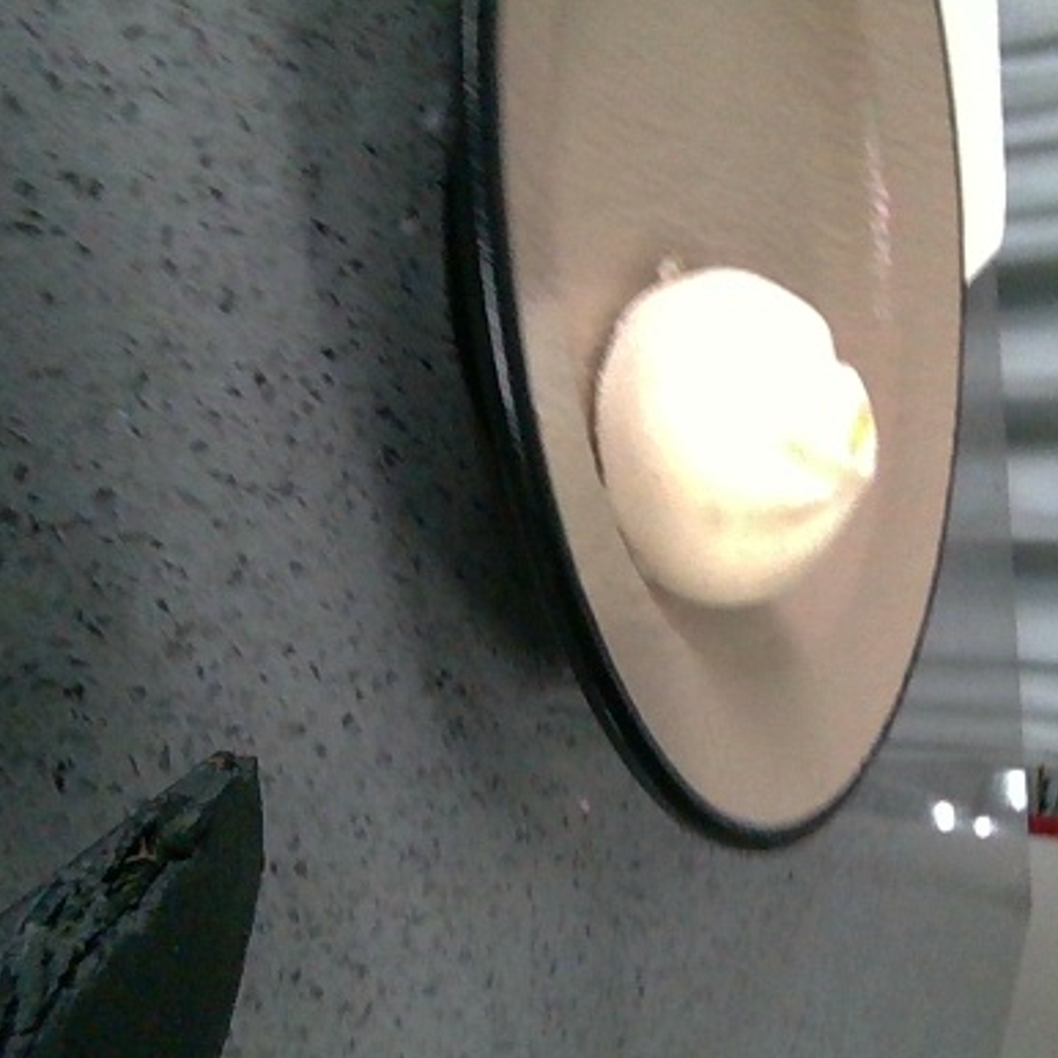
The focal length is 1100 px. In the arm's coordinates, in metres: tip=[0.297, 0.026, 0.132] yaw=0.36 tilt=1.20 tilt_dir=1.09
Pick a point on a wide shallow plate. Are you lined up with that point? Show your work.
Wide shallow plate: at (708, 72)
Spot straight below the gripper: (133, 759)
Gap right in the picture ≈ 0.104 m
Gap up in the picture ≈ 0.140 m
Picture right, in the arm's axes = (cos(yaw), sin(yaw)) = (cos(0.36), sin(0.36)) = (0.936, 0.352)
Picture up, in the arm's axes = (-sin(yaw), cos(yaw)) = (-0.352, 0.936)
Move = gap right × picture right + gap up × picture up = 0.104 × (0.936, 0.352) + 0.140 × (-0.352, 0.936) = (0.048, 0.168) m
Target = tip + move = (0.297, 0.026) + (0.048, 0.168) = (0.345, 0.194) m
Distance to move = √(0.048² + 0.168²) = 0.175 m
Lined up (within 0.02 m)? 0.175 ≥ 0.02, so no
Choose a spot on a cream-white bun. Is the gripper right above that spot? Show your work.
Cream-white bun: at (733, 415)
Spot straight below the gripper: (133, 759)
Gap right in the picture ≈ 0.059 m
Gap up in the picture ≈ 0.052 m
Picture right, in the arm's axes = (cos(yaw), sin(yaw)) = (cos(0.36), sin(0.36)) = (0.936, 0.352)
Picture up, in the arm's axes = (-sin(yaw), cos(yaw)) = (-0.352, 0.936)
Move = gap right × picture right + gap up × picture up = 0.059 × (0.936, 0.352) + 0.052 × (-0.352, 0.936) = (0.037, 0.069) m
Target = tip + move = (0.297, 0.026) + (0.037, 0.069) = (0.334, 0.095) m
Distance to move = √(0.037² + 0.069²) = 0.078 m
Lined up (within 0.02 m)? 0.078 ≥ 0.02, so no
